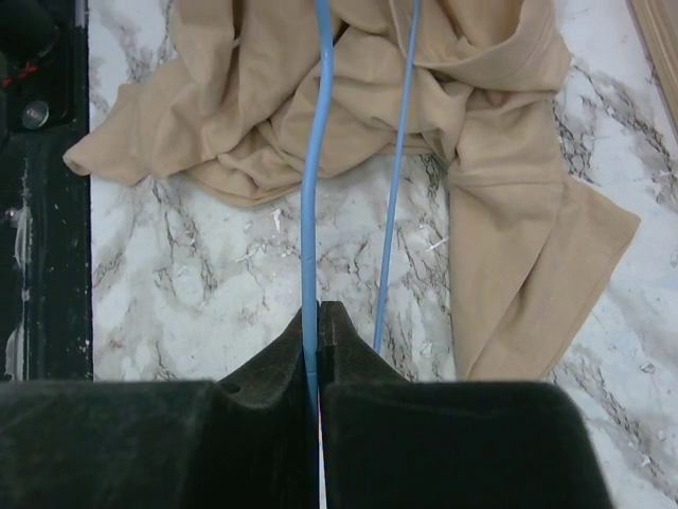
The range from the camera to the point at (177, 230) is 0.361 m.
The range from the camera to the point at (261, 135) is 0.329 m.
The range from the camera to the point at (195, 285) is 0.347 m.
The range from the camera to the point at (206, 278) is 0.347 m.
The range from the camera to the point at (342, 189) is 0.340 m.
The range from the camera to the point at (605, 120) is 0.313 m.
